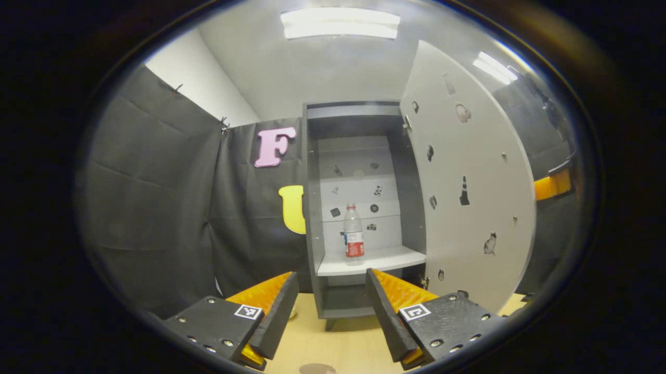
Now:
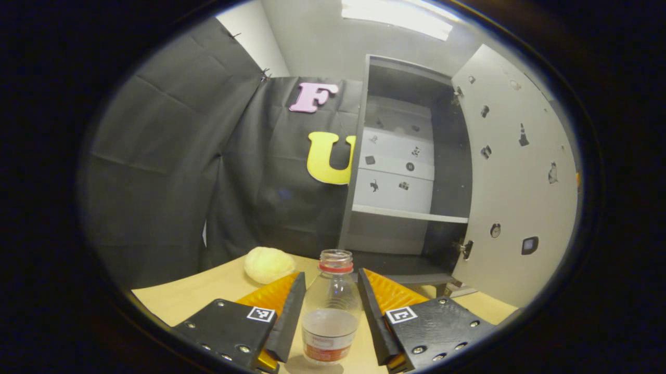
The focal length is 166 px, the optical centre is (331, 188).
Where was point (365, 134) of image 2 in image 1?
[324, 187]
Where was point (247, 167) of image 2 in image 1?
[234, 229]
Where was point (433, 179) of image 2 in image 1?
[399, 213]
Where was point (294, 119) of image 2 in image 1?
[261, 176]
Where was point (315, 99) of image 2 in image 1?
[276, 150]
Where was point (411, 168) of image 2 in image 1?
[375, 209]
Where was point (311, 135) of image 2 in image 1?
[281, 191]
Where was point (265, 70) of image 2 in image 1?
[223, 120]
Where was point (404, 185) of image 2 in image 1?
[372, 226]
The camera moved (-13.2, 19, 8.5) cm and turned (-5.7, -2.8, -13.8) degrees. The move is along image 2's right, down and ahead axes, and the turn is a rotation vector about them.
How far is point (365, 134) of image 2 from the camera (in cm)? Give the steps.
Match in image 1: (324, 187)
Lens distortion: too large to triangulate
Estimated depth ≈ 70.5 cm
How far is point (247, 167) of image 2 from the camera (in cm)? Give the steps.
Match in image 1: (234, 229)
Lens distortion: too large to triangulate
Estimated depth ≈ 85.8 cm
